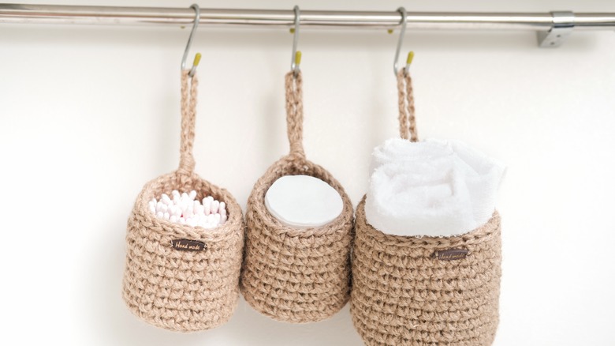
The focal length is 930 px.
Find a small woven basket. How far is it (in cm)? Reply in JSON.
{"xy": [423, 275], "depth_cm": 82.0}
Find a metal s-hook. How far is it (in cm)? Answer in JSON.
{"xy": [190, 43], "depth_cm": 89.2}
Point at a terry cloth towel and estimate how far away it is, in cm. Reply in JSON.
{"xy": [431, 187], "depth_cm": 81.6}
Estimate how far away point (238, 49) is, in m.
0.956
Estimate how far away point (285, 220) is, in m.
0.847
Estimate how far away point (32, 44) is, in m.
0.942
